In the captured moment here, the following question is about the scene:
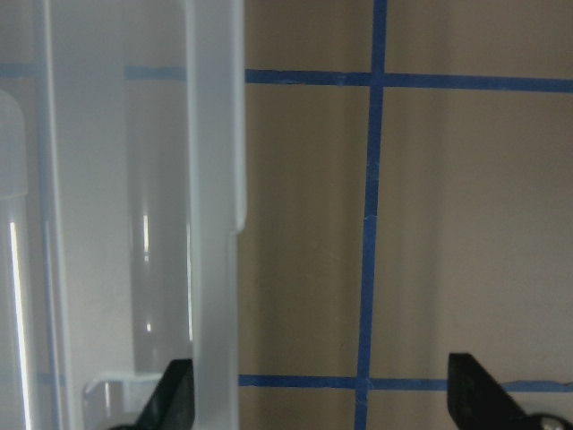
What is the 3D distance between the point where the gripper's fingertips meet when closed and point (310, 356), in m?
0.186

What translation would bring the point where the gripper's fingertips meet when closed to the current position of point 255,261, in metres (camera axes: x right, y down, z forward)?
(-0.037, -0.021, 0.167)

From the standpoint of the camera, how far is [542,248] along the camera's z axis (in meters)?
0.326

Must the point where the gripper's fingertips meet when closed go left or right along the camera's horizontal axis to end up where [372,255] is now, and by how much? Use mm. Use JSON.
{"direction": "right", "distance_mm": 54}

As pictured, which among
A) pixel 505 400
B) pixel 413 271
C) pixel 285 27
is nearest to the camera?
pixel 505 400

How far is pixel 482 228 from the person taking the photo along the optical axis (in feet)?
1.064

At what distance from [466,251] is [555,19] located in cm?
18.4

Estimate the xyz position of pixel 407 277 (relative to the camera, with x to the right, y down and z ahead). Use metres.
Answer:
(0.094, 0.049, 0.329)

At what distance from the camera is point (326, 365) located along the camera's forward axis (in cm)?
33.8

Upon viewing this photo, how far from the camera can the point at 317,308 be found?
332 millimetres

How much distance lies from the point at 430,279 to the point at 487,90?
150mm

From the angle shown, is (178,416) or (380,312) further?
(380,312)

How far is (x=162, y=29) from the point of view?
305 millimetres

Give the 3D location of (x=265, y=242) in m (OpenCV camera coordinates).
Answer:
(-0.018, 0.021, 0.325)

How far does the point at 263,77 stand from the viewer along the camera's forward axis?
31.0 centimetres

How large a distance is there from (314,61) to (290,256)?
149 mm

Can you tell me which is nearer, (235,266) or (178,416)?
(178,416)

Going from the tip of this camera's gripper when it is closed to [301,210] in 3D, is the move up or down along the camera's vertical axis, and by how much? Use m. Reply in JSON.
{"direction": "up", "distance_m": 0.061}

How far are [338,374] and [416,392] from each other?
6.6 cm

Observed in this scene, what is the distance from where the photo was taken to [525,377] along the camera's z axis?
0.340 m

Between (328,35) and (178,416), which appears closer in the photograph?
(178,416)

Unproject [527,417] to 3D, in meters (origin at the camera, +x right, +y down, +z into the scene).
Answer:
(0.063, 0.053, 0.109)

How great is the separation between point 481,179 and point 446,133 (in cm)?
4.5

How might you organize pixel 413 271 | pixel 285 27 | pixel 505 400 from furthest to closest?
pixel 413 271, pixel 285 27, pixel 505 400

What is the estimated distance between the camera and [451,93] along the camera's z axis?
31.1 cm

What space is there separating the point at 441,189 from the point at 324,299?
0.410 feet

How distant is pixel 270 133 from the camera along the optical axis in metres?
0.315
